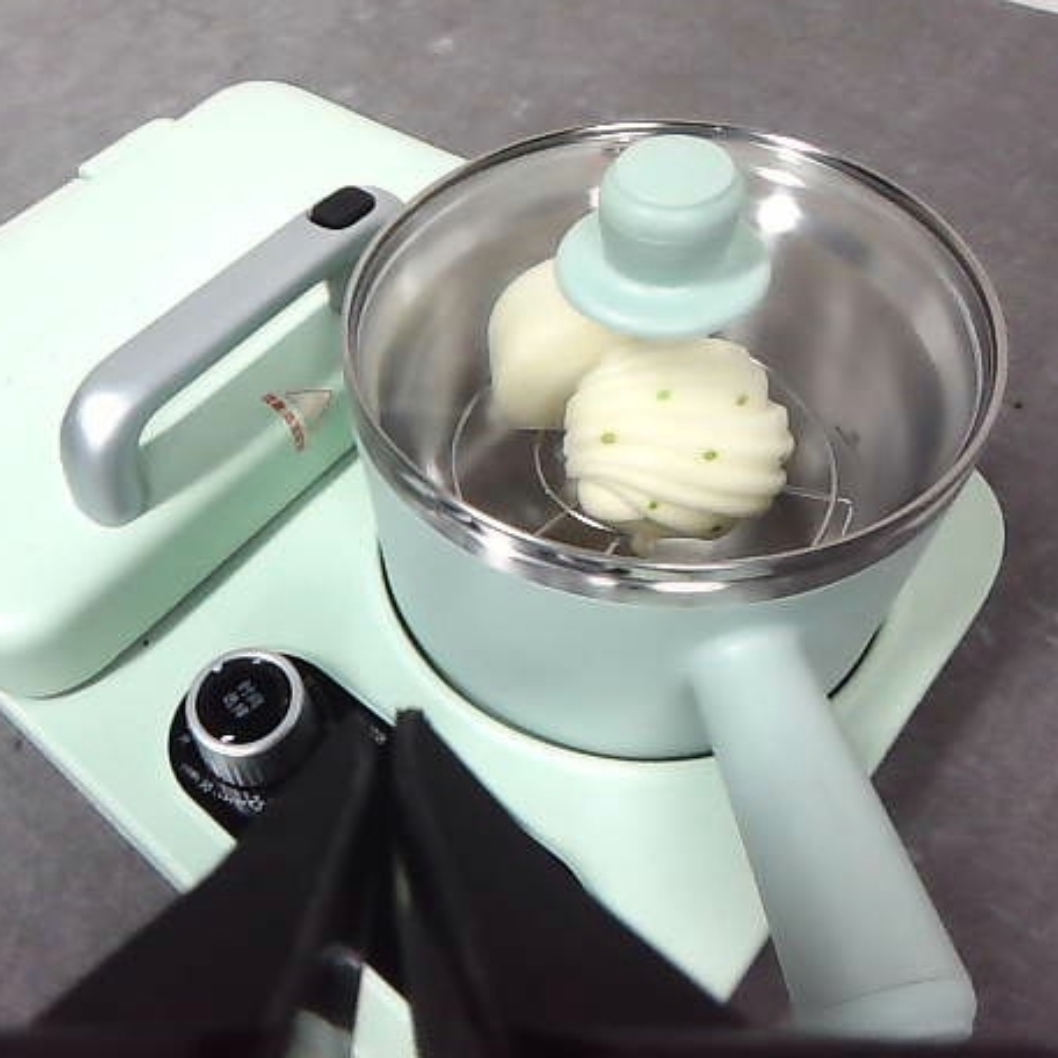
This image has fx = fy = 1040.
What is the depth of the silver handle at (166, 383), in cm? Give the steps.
True size ≈ 12.2 cm
Endpoints: (72, 492), (327, 197)
Size in the image = √((327 - 72)² + (492 - 197)²) = 390 px
Depth = focal length · true size / size in the image = 1040 · 12.2 / 390 = 32.5 cm
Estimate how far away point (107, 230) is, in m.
0.40
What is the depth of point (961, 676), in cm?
35.2
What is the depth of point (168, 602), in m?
0.32
